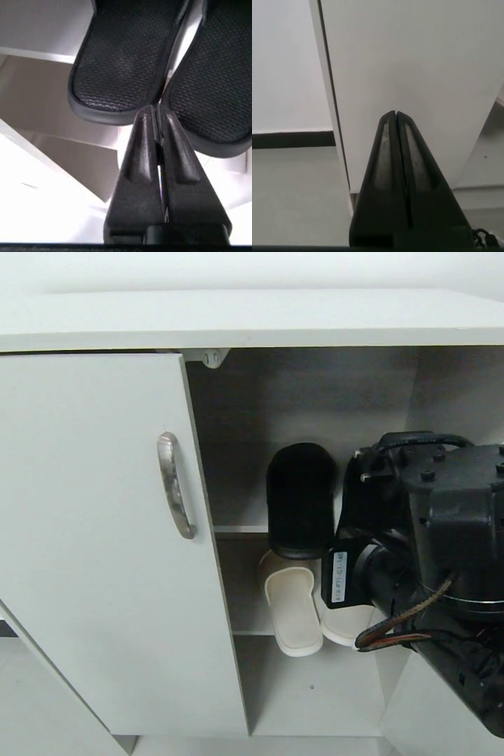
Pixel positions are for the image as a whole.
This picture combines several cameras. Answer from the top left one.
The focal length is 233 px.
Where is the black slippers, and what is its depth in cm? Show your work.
Pixel: (125, 63)
Edge pixels: (83, 42), (166, 70)
Span in pixels = sqrt((166 - 83)^2 + (70 - 42)^2) = 88 px
Physical span ≈ 8.3 cm
Depth = focal length * physical span / span in pixels = 233 * 8.3 / 88 = 22.0 cm
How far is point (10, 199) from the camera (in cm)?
80.1
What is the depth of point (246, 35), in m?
0.200
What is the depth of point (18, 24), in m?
0.246
